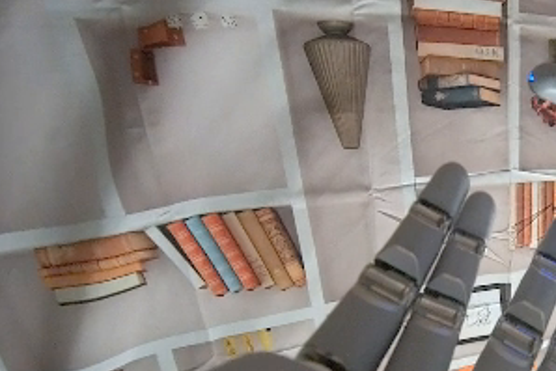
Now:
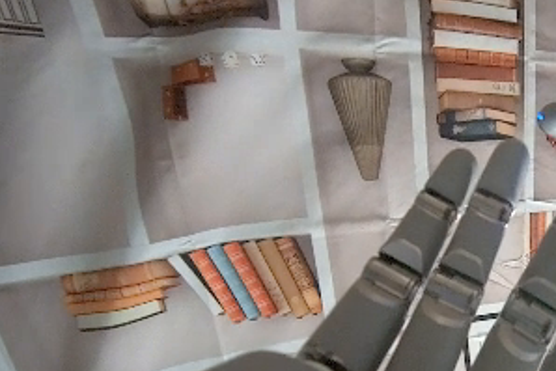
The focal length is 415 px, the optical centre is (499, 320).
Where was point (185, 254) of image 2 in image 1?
[163, 226]
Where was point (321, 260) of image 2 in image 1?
[303, 231]
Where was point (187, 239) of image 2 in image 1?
[164, 210]
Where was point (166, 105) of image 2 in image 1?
[135, 69]
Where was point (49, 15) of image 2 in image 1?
out of view
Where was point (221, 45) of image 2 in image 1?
[189, 5]
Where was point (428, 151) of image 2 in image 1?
[410, 119]
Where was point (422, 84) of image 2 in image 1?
[402, 48]
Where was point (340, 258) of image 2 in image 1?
[322, 229]
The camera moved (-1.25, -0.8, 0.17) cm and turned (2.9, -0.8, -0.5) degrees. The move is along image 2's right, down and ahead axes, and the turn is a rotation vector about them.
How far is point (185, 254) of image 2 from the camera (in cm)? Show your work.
Same point in image 1: (163, 226)
Lens distortion: small, but non-square pixels can throw off triangulation
Estimated depth ≈ 50.4 cm
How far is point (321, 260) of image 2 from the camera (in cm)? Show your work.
Same point in image 1: (303, 231)
Lens distortion: small, but non-square pixels can throw off triangulation
Estimated depth ≈ 57.5 cm
